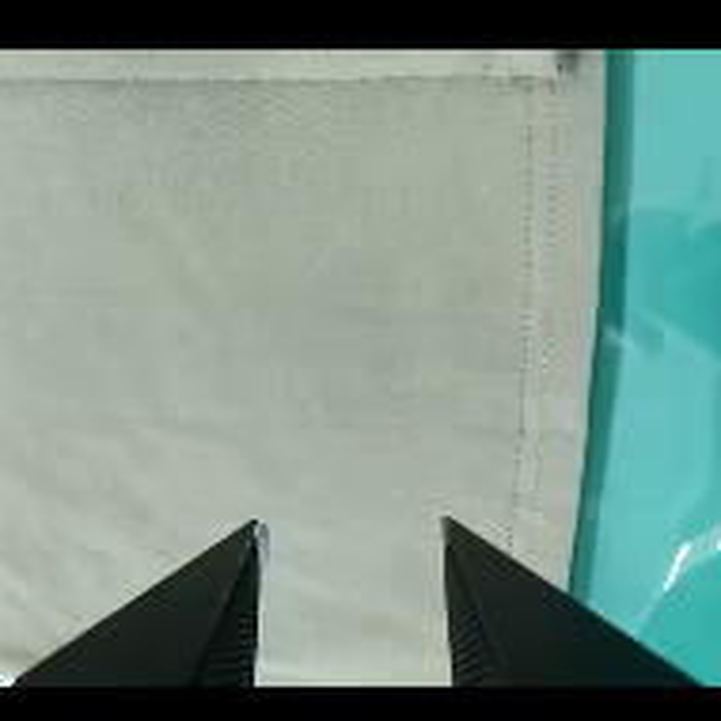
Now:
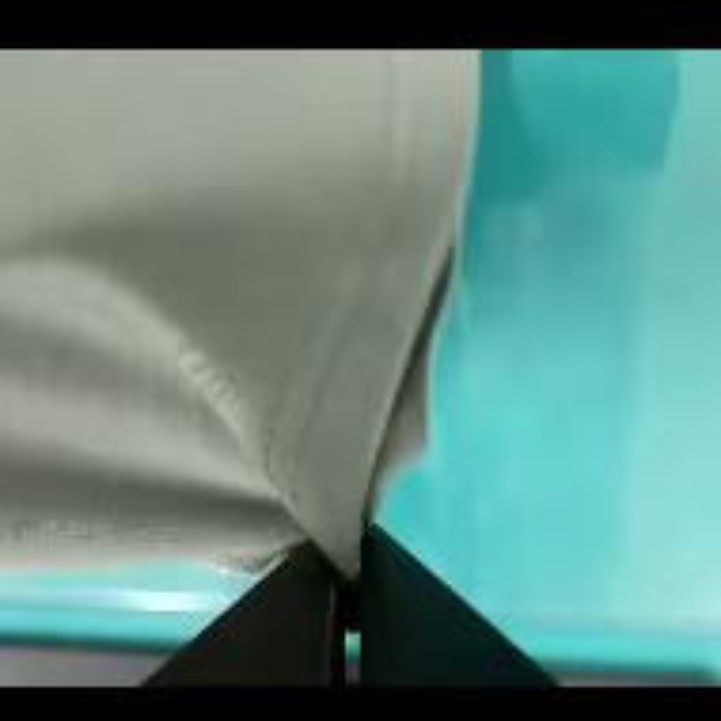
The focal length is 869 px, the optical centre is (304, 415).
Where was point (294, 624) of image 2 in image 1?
on the gripper
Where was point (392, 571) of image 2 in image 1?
on the gripper
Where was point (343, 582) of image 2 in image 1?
on the gripper
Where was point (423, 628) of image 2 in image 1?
on the gripper
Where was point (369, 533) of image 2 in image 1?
on the gripper
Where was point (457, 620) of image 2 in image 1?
on the gripper
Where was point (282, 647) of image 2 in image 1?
on the gripper
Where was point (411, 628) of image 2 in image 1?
on the gripper
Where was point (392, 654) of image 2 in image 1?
on the gripper
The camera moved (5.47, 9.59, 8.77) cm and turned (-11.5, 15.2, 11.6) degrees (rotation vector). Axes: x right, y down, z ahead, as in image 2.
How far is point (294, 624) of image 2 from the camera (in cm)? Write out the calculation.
In image 1: it moves with the camera, so can't triangulate
Depth by eye: about 12.0 cm
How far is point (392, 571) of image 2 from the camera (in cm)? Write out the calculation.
In image 1: it moves with the camera, so can't triangulate
Depth by eye: about 13.8 cm
